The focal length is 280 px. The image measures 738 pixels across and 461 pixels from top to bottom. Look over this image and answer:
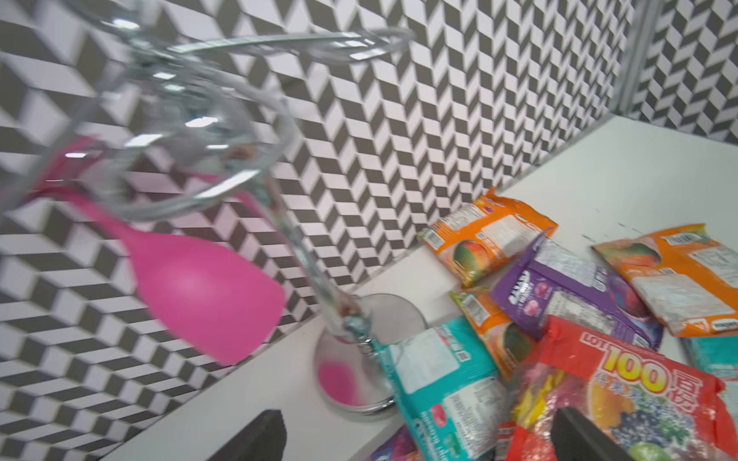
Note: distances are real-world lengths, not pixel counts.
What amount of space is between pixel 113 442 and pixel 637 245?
712mm

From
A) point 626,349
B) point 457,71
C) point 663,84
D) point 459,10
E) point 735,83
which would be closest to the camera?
point 626,349

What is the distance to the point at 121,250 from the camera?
0.995 ft

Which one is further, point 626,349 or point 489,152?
point 489,152

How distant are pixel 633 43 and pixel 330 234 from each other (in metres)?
0.641

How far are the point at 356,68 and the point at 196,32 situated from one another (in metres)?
0.141

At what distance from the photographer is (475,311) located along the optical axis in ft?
1.041

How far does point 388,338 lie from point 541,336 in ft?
0.552

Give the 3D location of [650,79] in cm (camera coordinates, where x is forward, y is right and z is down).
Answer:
(53.3, 56.7, -28.7)

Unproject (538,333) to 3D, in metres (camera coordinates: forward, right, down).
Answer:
(0.279, 0.181, 0.103)

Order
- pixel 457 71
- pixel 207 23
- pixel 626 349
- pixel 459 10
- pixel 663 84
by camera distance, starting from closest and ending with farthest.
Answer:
pixel 626 349, pixel 207 23, pixel 459 10, pixel 457 71, pixel 663 84

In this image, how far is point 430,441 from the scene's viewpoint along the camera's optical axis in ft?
0.780

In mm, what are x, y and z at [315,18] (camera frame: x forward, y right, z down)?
(287, -47, -183)

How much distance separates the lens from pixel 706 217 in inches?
13.24

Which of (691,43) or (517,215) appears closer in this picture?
(517,215)

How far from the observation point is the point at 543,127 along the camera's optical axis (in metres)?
0.490

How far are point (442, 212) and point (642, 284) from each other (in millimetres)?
272

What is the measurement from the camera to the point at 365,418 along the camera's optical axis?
11.86 inches

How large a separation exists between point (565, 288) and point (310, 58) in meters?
0.354

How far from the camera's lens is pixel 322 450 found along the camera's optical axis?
0.293 meters

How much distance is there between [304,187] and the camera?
35.3cm

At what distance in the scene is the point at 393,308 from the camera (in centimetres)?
35.6
